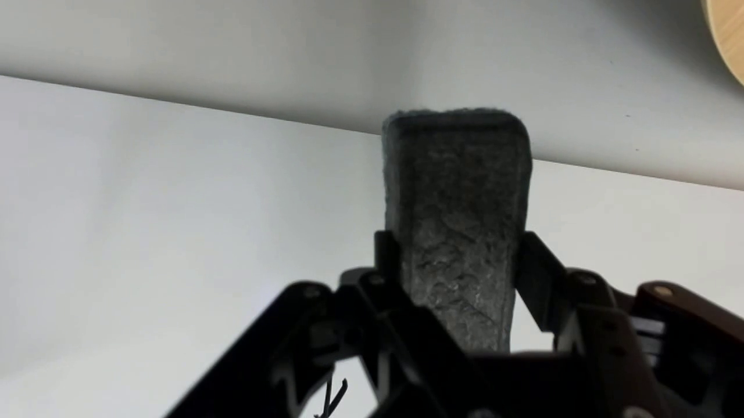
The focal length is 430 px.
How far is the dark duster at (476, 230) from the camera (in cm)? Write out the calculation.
Actual span ≈ 4.8 cm
Opposite edges: (393, 233), (524, 229)
Span in pixels = √((524 − 393)² + (233 − 229)²) = 131 px
Distance from the camera = focal length × actual span ÷ span in pixels = 430 × 4.8 ÷ 131 = 15.8 cm
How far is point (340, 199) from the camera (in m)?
0.38
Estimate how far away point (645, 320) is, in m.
0.11
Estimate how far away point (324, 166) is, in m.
0.39
